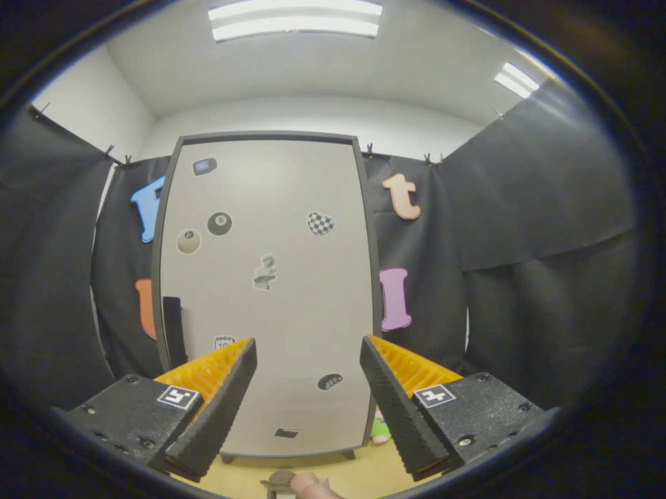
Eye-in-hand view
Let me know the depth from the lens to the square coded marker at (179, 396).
2.0 inches, roughly.
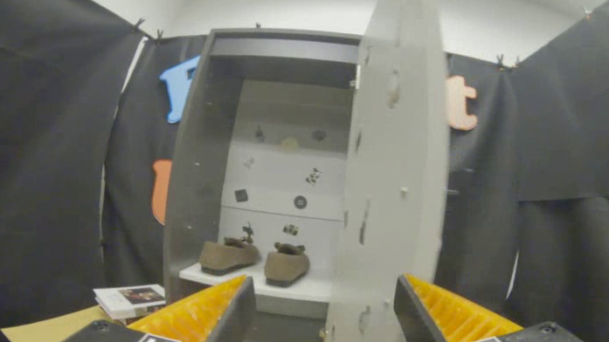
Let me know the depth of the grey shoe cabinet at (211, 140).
27.9 inches, roughly.
